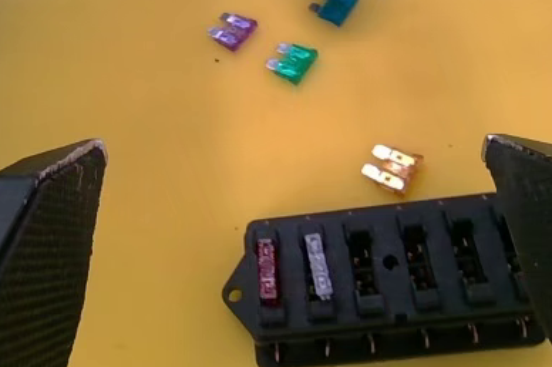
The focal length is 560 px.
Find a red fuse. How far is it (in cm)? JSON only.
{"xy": [265, 270], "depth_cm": 16.4}
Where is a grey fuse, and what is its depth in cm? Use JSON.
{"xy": [317, 266], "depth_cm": 16.1}
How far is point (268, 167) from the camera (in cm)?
21.7
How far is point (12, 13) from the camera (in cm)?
27.7
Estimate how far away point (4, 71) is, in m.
0.258
